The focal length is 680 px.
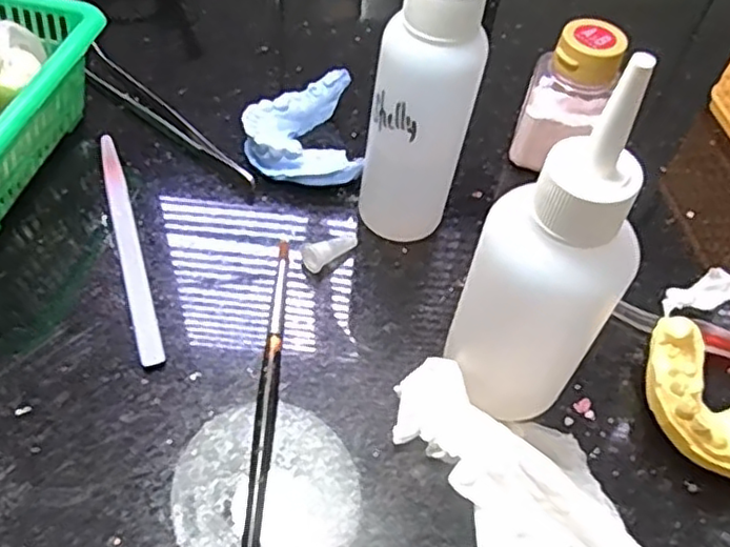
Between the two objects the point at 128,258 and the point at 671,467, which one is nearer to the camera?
the point at 671,467

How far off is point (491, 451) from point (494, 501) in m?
0.016

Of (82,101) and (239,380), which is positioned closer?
(239,380)

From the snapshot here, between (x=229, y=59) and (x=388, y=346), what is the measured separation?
0.452 m

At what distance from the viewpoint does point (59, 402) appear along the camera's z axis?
0.834 ft

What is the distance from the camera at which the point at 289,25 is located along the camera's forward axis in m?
0.660

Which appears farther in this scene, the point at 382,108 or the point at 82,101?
the point at 82,101

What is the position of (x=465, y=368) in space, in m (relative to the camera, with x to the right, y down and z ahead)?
(0.037, 0.035, 0.254)

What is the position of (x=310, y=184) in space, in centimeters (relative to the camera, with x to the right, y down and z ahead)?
(-2.6, -4.3, 32.6)

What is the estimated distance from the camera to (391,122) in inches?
10.47

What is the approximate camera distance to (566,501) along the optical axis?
0.239 metres

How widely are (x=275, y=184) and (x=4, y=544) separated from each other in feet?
0.610

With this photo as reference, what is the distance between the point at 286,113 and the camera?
346 mm

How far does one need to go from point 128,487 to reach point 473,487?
119 mm

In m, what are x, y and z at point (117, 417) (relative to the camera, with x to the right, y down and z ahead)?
(-0.093, 0.054, 0.253)

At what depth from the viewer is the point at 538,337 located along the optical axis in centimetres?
22.5

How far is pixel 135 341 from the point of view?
270 millimetres

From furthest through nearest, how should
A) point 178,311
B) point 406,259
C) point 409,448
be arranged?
point 406,259, point 178,311, point 409,448

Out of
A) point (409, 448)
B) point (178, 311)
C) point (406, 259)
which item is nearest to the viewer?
point (409, 448)

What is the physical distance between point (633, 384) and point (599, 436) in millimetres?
30

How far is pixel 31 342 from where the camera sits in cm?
26.9

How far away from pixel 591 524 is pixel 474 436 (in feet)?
0.155

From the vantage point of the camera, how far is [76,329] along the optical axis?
0.899ft
